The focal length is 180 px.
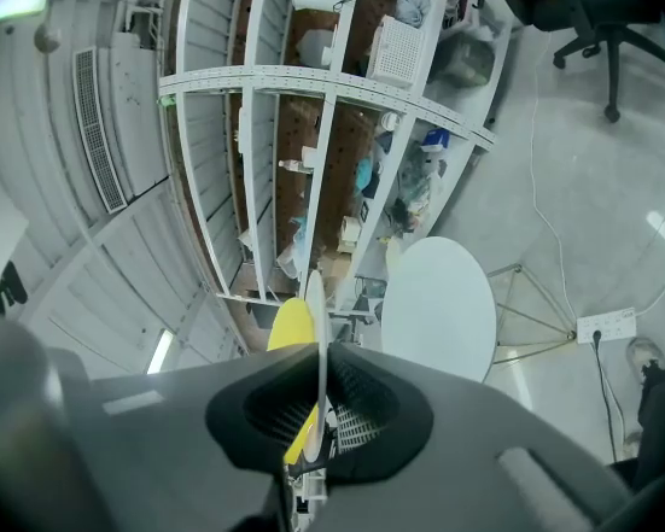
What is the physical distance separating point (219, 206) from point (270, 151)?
0.66 metres

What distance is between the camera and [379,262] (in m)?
1.94

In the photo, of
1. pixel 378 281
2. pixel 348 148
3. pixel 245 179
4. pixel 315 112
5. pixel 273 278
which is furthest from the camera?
pixel 273 278

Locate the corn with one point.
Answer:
(289, 323)

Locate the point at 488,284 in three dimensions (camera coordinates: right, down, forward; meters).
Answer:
(0.285, 0.036, 0.278)

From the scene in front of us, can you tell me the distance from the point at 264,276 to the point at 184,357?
238.6cm

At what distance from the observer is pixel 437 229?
131.1 centimetres

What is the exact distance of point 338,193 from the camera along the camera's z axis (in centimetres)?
167.1

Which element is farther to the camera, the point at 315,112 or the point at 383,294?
the point at 383,294

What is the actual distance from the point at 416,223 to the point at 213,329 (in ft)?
13.80

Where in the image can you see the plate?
(316, 310)

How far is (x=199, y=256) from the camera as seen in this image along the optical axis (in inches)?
84.16

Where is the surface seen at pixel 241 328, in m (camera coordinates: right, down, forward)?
(-2.133, 1.512, 3.964)

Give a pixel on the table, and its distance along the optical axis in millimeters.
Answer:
(437, 305), 437 millimeters

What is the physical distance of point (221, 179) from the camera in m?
1.32

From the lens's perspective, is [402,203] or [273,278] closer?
[402,203]

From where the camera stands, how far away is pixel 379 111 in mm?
1151

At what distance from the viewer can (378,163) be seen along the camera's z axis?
105.8 centimetres

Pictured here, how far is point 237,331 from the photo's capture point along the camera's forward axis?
383.9 centimetres

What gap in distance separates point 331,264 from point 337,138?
3.540 ft
